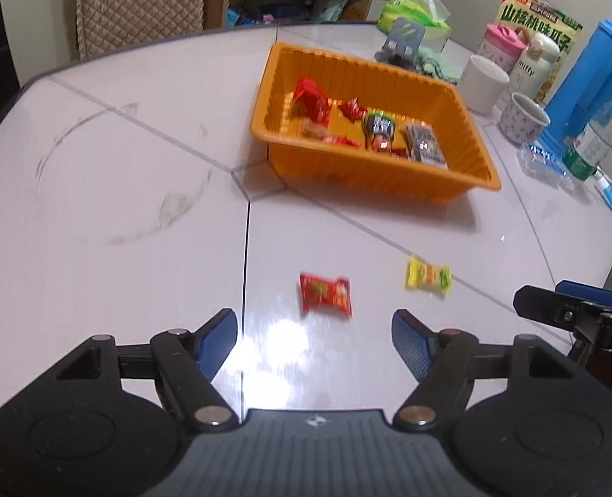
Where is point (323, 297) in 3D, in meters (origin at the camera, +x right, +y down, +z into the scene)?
(0.014, 0.040, 0.286)

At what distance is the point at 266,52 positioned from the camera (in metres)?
0.522

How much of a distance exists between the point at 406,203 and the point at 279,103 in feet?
0.654

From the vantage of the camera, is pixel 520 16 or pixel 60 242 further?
pixel 520 16

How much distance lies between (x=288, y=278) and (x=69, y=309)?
0.201 metres

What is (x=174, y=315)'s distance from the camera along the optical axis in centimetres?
27.1

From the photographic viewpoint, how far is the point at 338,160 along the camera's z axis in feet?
1.113

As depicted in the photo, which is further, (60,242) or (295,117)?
(295,117)

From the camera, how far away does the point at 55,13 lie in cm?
80.2

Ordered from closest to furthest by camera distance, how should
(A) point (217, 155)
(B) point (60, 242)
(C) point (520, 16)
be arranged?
(B) point (60, 242) < (A) point (217, 155) < (C) point (520, 16)

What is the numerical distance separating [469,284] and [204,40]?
562mm

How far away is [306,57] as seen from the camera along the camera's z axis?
0.420m

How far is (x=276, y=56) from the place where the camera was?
1.280 ft

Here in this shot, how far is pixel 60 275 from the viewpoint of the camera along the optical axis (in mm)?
261

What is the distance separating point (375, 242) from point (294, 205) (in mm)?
90

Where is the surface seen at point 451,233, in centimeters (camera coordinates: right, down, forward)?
(16.8, -1.6, 37.9)

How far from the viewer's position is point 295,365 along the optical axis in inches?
10.61

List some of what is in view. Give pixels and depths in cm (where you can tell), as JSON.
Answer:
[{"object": "water bottle", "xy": [597, 140]}, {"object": "orange tray", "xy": [467, 168]}, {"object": "red snack packet", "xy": [326, 294], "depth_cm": 28.6}, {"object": "yellow snack packet", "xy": [426, 277], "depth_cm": 32.3}, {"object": "blue thermos", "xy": [601, 74]}]
